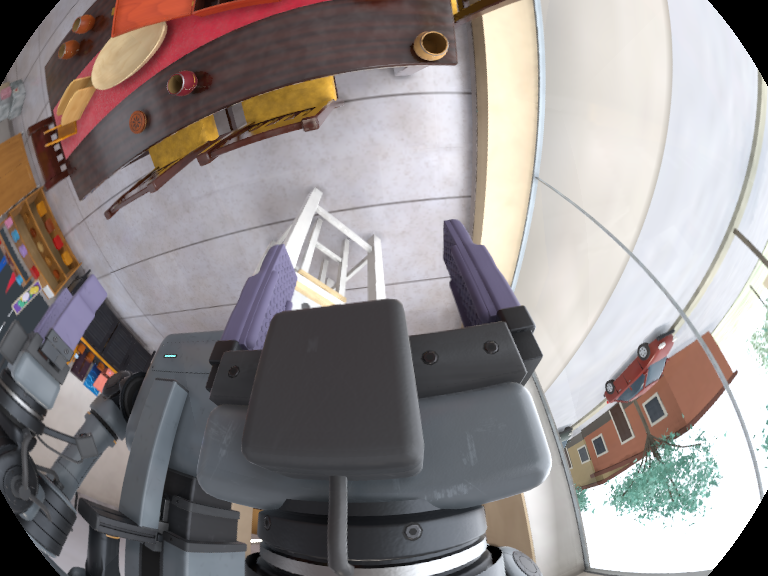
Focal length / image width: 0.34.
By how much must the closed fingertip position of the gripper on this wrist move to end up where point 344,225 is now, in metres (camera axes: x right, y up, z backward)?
(-0.232, 0.362, -1.409)

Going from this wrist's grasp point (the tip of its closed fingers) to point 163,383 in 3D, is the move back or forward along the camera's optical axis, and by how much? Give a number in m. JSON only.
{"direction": "forward", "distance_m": 0.128}

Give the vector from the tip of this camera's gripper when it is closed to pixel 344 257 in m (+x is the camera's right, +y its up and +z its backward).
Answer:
(-0.236, 0.168, -1.459)

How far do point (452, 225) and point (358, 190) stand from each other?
1550 millimetres

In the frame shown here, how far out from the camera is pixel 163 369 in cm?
34.4

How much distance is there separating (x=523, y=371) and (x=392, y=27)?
84.5cm

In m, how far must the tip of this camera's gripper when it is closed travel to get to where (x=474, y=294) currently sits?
0.078

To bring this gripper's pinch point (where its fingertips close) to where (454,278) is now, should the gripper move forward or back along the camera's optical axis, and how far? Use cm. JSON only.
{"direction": "back", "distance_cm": 2.0}

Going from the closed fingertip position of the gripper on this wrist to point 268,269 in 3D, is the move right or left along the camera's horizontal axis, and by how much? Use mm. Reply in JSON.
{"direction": "left", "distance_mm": 50}

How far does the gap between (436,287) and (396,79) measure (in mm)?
1581

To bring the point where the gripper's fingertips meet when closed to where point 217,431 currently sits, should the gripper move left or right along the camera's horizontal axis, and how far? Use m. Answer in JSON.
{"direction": "left", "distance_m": 0.035}

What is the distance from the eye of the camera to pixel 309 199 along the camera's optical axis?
1.369m

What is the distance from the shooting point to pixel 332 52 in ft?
1.670

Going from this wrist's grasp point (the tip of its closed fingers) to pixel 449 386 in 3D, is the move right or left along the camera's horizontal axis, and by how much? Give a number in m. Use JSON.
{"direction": "right", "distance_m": 0.028}

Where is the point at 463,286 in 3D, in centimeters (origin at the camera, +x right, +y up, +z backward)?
(3.8, 0.1, -12.2)

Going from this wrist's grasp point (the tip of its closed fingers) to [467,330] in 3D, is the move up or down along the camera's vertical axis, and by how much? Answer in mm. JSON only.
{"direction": "down", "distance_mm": 36}

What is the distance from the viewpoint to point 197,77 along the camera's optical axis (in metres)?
0.474

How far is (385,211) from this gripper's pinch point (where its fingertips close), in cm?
159.1

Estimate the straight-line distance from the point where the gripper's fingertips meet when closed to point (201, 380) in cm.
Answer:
37.0

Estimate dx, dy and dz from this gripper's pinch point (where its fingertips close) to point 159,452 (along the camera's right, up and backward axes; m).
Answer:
(-0.296, -0.248, -0.055)
